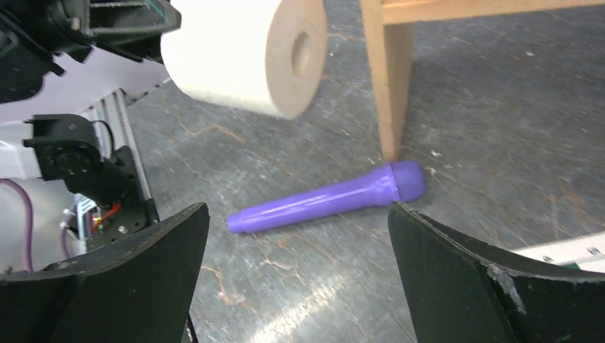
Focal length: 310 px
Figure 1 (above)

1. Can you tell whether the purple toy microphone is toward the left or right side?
right
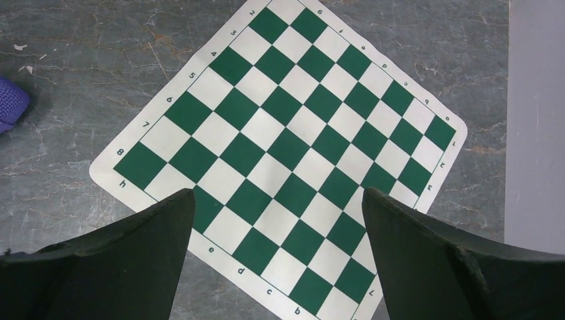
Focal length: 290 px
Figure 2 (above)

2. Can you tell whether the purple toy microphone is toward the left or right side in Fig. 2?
left
